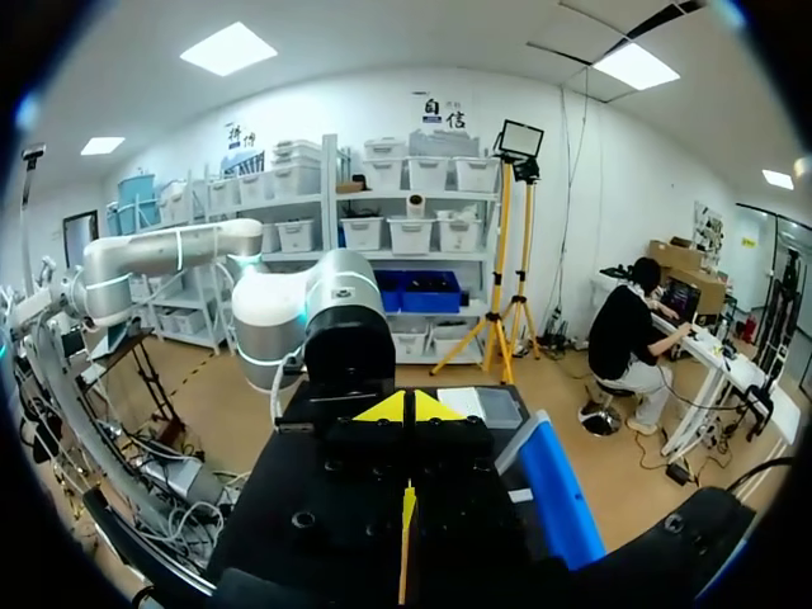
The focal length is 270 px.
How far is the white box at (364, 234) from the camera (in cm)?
188.3
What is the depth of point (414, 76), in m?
1.79
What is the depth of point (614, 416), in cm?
136.6
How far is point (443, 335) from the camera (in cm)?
217.1
